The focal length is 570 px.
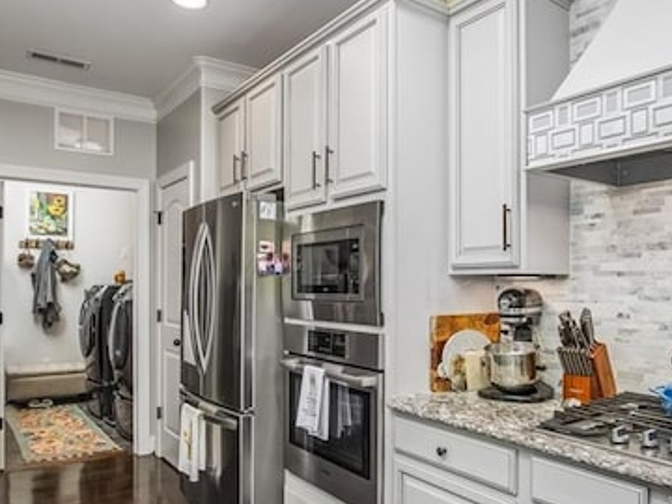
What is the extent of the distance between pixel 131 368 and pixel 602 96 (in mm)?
4151

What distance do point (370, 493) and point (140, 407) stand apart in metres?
2.81

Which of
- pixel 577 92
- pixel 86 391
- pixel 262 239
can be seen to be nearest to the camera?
pixel 577 92

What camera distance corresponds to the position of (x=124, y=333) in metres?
5.19

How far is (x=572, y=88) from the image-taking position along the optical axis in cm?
191

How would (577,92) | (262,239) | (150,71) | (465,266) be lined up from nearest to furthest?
(577,92)
(465,266)
(262,239)
(150,71)

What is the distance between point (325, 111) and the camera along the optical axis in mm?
2744

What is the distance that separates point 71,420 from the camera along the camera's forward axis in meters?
5.50

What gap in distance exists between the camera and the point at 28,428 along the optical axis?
521cm

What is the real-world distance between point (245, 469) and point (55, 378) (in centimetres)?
434

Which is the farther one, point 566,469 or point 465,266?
point 465,266

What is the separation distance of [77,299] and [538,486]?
6.35 metres

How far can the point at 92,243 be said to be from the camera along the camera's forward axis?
22.7 feet

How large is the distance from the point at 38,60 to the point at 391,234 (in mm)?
2942

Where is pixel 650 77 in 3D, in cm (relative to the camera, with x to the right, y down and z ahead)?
(90, -49, 166)

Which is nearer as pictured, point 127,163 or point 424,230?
point 424,230

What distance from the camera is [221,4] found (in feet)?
10.2

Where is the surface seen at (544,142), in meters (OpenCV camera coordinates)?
(0.71, -0.36, 1.96)

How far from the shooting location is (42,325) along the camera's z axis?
6.64m

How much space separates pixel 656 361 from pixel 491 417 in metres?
0.68

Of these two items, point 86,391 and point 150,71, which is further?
point 86,391

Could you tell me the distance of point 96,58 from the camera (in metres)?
3.87

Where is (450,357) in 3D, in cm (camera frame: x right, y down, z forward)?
(48, 45, 236)
